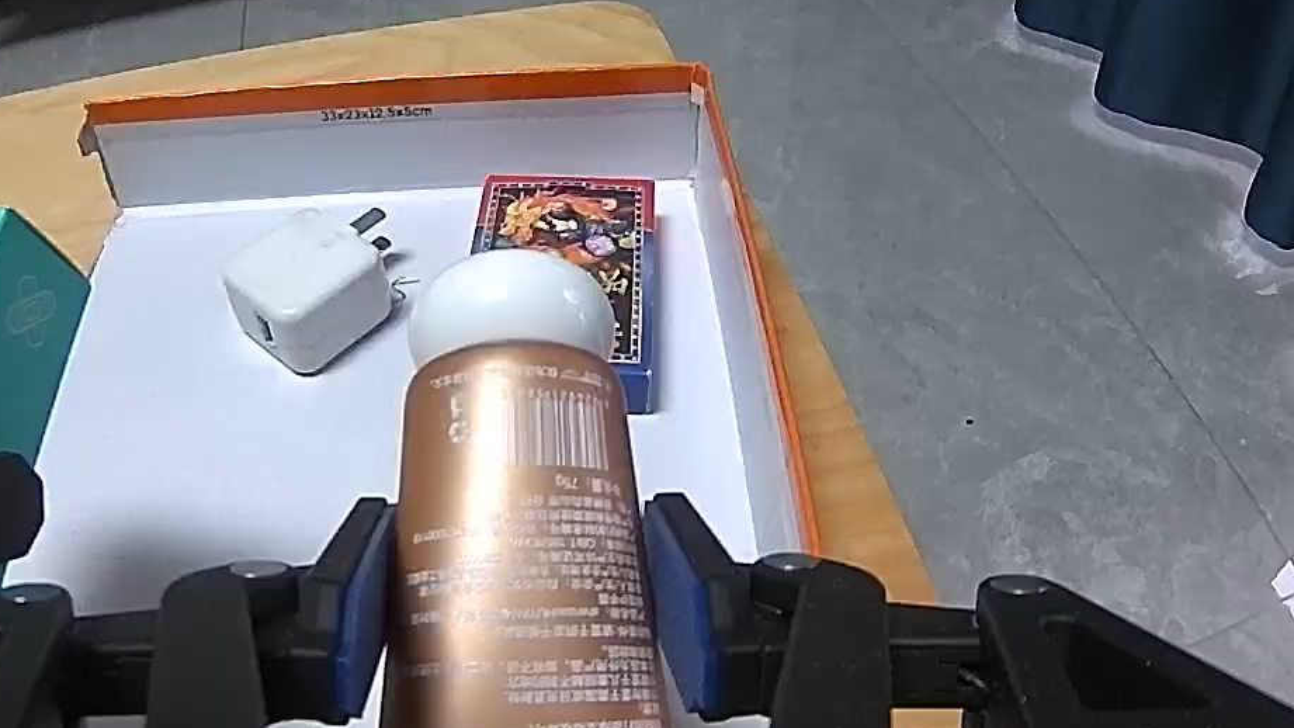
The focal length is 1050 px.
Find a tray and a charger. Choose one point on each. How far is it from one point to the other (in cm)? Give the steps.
Tray: at (748, 270), depth ≈ 28.4 cm
Charger: at (302, 302), depth ≈ 30.9 cm
Offset in the image plane ≈ 12.8 cm
Depth offset = 30.9 - 28.4 = 2.5 cm
Straight-line distance = sqrt(offset in the image plane^2 + depth offset^2) = sqrt(12.8^2 + 2.5^2) = 13.0 cm
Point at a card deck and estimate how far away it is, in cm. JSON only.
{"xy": [569, 219], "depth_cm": 34.1}
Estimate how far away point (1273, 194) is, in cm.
83.7
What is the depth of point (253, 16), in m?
1.339
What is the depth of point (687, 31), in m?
1.233
